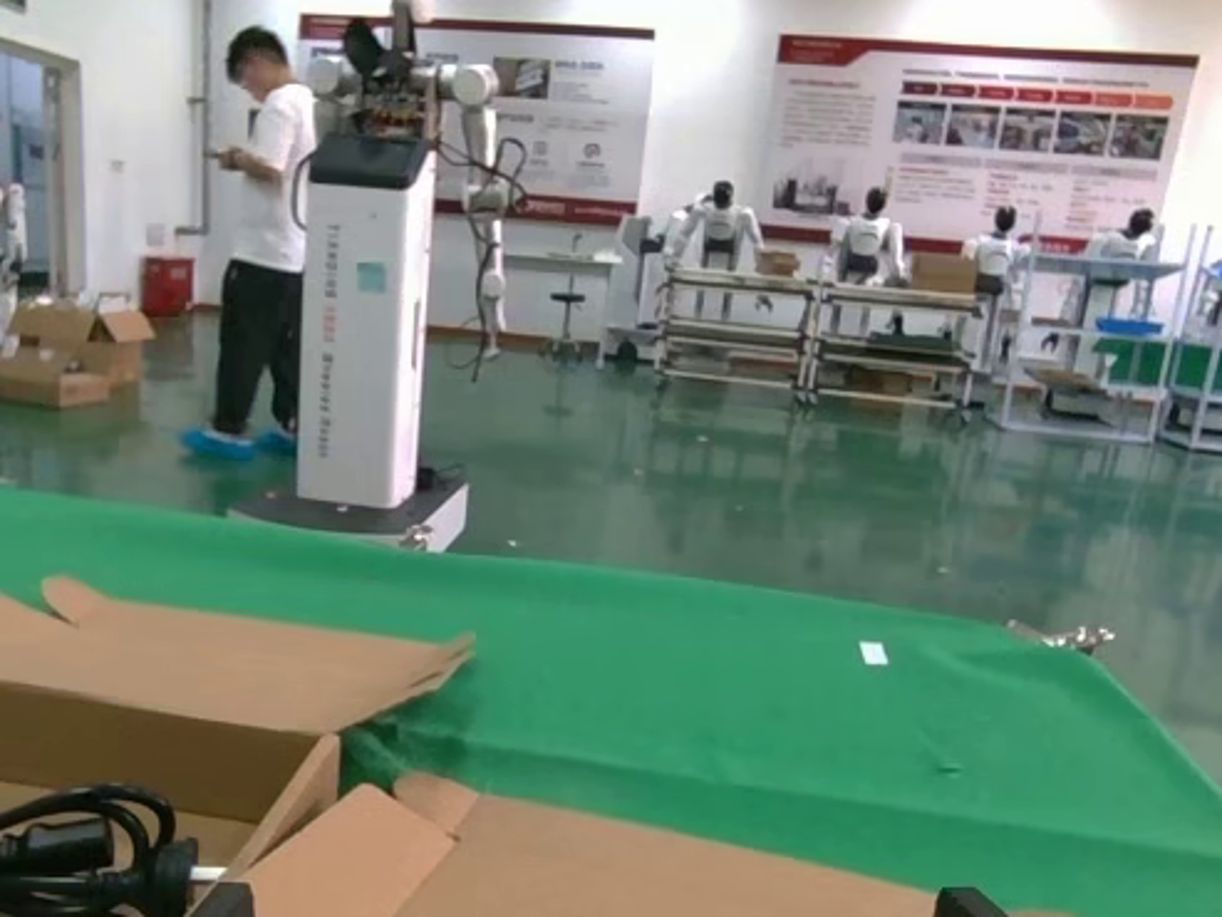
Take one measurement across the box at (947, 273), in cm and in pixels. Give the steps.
Physical size ≈ 34.2 cm
Opposite edges: (914, 270), (975, 277)
Size in pixels = sqrt((975 - 914)^2 + (277 - 270)^2) = 61 px
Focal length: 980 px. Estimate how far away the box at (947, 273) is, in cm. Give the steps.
Distance = focal length * physical size / size in pixels = 980 * 34.2 / 61 = 549.4 cm
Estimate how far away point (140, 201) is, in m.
6.547
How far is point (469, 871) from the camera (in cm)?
42.0
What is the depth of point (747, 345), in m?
5.965
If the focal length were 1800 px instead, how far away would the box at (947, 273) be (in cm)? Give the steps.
Distance = focal length * physical size / size in pixels = 1800 * 34.2 / 61 = 1009.2 cm
